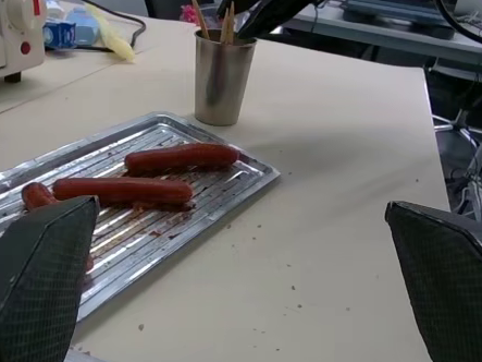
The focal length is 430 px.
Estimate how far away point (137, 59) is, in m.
0.611
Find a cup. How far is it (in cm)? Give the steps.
Pixel: (224, 65)
Opposite edges: (196, 72), (246, 84)
Span in the image = √((246 - 196)² + (84 - 72)²) = 51 px
Physical span ≈ 5.2 cm
Depth = focal length · physical span / span in the image = 430 · 5.2 / 51 = 43.8 cm
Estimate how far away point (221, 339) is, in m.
0.203
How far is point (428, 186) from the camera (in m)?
0.374
